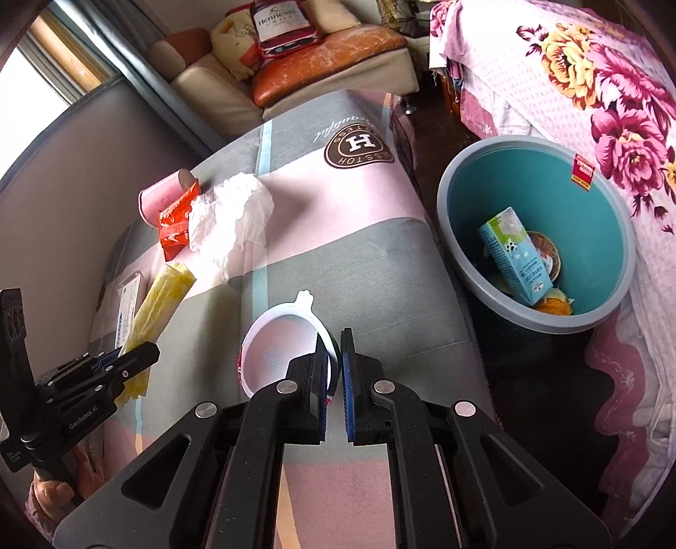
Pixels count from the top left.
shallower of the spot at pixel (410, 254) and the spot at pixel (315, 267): the spot at pixel (410, 254)
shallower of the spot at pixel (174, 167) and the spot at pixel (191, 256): the spot at pixel (191, 256)
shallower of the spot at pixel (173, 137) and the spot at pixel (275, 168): the spot at pixel (275, 168)
